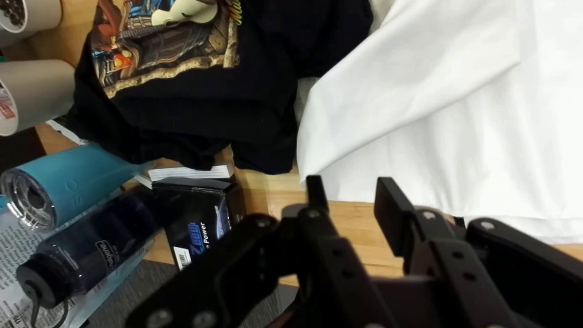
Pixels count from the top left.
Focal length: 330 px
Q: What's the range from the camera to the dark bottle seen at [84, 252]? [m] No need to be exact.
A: It's 0.43 meters away.
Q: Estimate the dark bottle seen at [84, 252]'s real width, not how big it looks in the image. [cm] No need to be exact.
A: 8 centimeters, roughly.
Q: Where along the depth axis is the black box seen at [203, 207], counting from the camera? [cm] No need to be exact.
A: It's 49 centimeters away.
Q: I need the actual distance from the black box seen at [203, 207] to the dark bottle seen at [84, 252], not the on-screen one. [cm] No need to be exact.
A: roughly 16 centimeters
